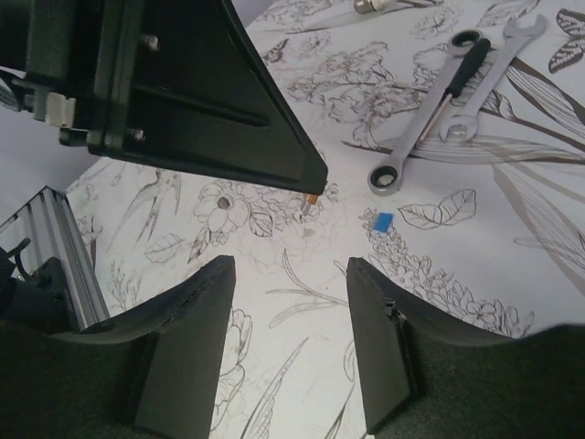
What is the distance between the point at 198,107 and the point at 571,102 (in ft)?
1.130

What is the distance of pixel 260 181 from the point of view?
142 mm

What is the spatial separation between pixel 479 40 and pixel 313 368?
1.243 ft

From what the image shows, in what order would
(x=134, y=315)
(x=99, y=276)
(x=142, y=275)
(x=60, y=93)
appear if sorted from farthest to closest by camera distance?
(x=99, y=276), (x=142, y=275), (x=60, y=93), (x=134, y=315)

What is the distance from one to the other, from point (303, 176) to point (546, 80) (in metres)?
0.326

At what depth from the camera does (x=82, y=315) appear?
436 mm

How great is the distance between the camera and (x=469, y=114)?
1.152ft

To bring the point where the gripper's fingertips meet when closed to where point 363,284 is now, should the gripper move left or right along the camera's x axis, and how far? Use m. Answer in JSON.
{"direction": "right", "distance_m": 0.027}

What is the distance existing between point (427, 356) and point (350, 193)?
308 mm

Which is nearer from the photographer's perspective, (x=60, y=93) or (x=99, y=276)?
(x=60, y=93)

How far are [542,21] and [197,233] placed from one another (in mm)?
442

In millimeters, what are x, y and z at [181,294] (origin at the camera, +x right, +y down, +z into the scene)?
(-31, 20, 97)

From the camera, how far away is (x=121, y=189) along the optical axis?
0.557 metres

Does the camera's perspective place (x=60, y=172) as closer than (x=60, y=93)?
No

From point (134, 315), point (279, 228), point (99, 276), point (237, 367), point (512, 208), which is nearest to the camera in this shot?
point (134, 315)

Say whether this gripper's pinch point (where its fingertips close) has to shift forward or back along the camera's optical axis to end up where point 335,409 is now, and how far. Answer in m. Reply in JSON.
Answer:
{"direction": "forward", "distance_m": 0.117}

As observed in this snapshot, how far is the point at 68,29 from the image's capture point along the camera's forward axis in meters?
0.101

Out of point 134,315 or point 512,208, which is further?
point 512,208

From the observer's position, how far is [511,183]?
301 mm

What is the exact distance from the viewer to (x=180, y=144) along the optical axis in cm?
12.9

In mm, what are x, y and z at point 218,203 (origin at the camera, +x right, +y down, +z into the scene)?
(-94, -22, 442)

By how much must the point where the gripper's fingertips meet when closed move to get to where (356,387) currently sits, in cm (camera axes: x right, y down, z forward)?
(5.1, 10.6, 11.9)

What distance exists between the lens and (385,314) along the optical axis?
0.090 m

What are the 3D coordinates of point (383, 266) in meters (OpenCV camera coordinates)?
(0.076, 0.039, 0.310)

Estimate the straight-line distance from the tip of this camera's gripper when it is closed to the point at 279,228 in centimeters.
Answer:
23.3

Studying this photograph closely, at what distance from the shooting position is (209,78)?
0.127 m

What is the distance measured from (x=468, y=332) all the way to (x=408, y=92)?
38.5 cm
